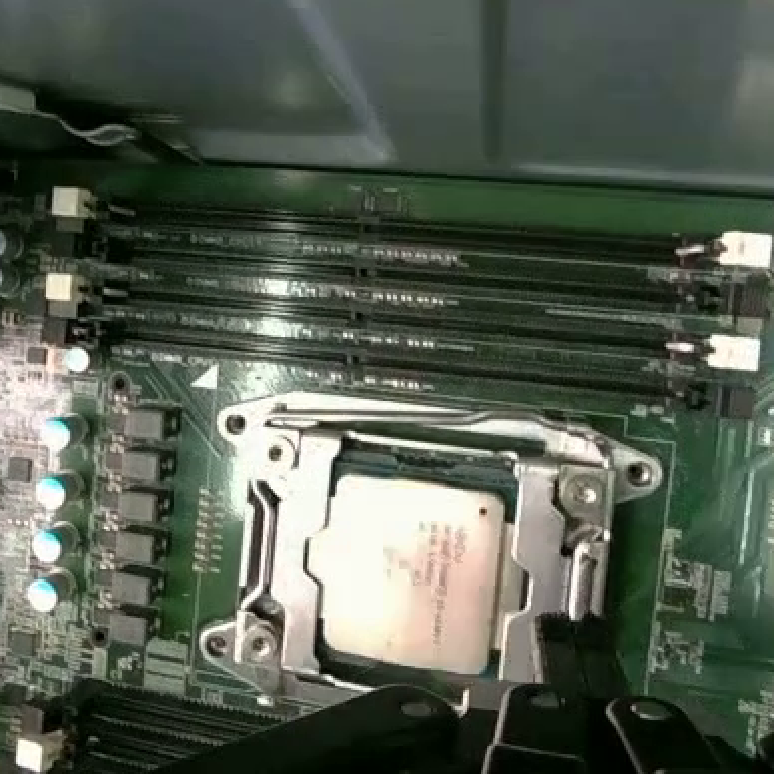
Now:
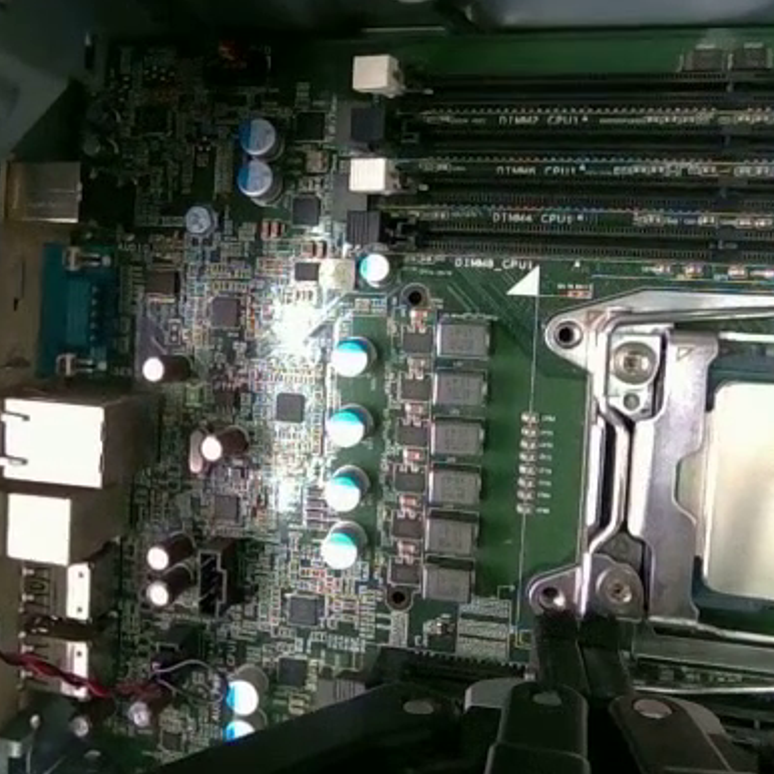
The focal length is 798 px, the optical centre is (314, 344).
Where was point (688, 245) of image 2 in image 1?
[332, 355]
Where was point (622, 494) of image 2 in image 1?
[267, 561]
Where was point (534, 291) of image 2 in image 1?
[213, 385]
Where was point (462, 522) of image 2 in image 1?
[140, 577]
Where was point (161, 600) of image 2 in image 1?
out of view
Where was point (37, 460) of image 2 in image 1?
out of view
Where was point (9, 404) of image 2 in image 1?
out of view
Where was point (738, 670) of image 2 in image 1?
hidden
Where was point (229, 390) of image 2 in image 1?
out of view
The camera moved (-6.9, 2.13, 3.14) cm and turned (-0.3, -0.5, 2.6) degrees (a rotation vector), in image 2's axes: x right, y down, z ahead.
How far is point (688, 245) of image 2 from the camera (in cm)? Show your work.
Match in image 1: (332, 355)
Lens distortion: small
With the camera's turn undone = (332, 355) rotated by (0.3, 0.5, -2.6) degrees = (339, 350)
Disparity in x = 339 - 688 = -349 px
Pixels from centre = 339 - 314 = 25 px
Depth = (focal length * move right - pixels from centre * move ahead) / disparity = (798 * (-6.9) - 25 * 3.14) / (-349) = (-5506.2 - 78.5) / (-349) = -5584.7 / (-349) = 16.0 cm
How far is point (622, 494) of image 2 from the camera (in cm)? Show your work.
Match in image 1: (267, 561)
Lens distortion: small
With the camera's turn undone = (267, 561) rotated by (0.3, 0.5, -2.6) degrees = (284, 558)
Disparity in x = 284 - 622 = -338 px
Pixels from centre = 284 - 314 = -30 px
Depth = (focal length * move right - pixels from centre * move ahead) / disparity = (798 * (-6.9) - (-30) * 3.14) / (-338) = (-5506.2 - (-94.2)) / (-338) = -5412 / (-338) = 16.0 cm
